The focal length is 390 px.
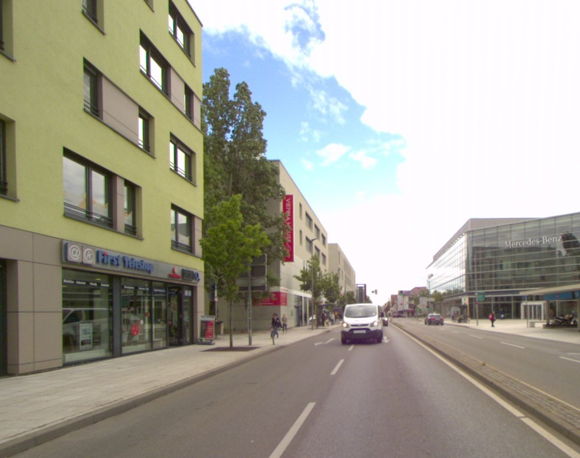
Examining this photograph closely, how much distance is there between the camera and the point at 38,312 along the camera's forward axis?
1121cm

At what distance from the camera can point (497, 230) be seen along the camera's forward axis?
6193 centimetres

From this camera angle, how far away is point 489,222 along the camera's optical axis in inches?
2861

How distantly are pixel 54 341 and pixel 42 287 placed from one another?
4.73ft

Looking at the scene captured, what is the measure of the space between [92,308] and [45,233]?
10.3 meters

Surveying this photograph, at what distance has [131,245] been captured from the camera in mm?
15138

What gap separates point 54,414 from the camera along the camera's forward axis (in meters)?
7.12

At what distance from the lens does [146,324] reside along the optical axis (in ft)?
53.5

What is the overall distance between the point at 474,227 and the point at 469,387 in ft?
242

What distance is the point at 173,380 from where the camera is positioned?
9.95 meters

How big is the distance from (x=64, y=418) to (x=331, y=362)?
757 centimetres

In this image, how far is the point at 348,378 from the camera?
9049 mm

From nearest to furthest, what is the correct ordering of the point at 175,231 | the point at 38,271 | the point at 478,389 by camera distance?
1. the point at 478,389
2. the point at 38,271
3. the point at 175,231

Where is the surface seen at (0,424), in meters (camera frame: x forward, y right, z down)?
(6.71, -4.43, 3.11)

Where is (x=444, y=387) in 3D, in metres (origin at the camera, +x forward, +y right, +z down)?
(7.81, 3.50, 3.52)

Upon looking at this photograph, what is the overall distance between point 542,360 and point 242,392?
1055 centimetres

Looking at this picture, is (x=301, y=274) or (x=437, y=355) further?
(x=301, y=274)

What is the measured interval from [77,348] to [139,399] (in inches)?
386

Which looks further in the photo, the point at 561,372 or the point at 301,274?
the point at 301,274

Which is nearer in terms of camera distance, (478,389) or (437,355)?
(478,389)

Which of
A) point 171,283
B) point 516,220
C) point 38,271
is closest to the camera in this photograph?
point 38,271

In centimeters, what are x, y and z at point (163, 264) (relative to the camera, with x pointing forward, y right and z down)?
(1690, -475, 154)

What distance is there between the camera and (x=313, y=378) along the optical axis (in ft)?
31.1
